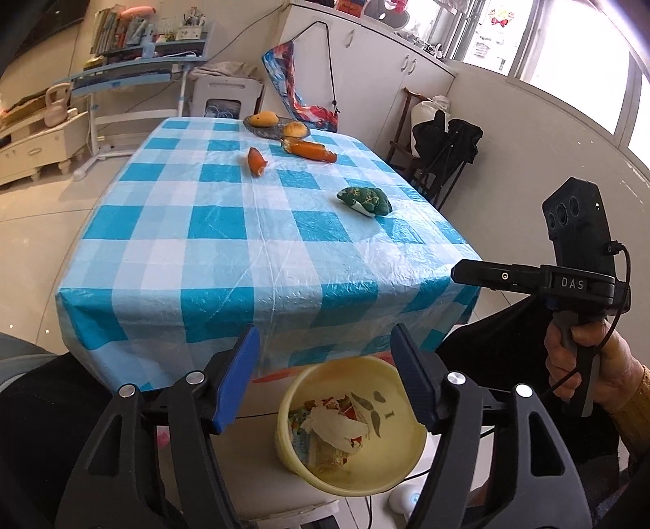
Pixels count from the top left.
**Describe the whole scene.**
A table with a checked blue and white cover stands in a bright room, with a few orange, yellow and green items on top and a yellow bin holding rubbish below its near edge. Two dark gripper jaws with blue pads reach in from the bottom, and a hand on the right holds a black device. White cabinets, a chair with bags and a small desk are in the background, with windows on the right.

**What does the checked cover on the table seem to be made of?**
Shiny plastic or vinyl

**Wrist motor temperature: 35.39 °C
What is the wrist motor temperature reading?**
35.39 °C

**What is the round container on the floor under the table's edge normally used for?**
Holding trash

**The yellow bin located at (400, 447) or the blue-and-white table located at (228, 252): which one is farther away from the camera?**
The yellow bin.

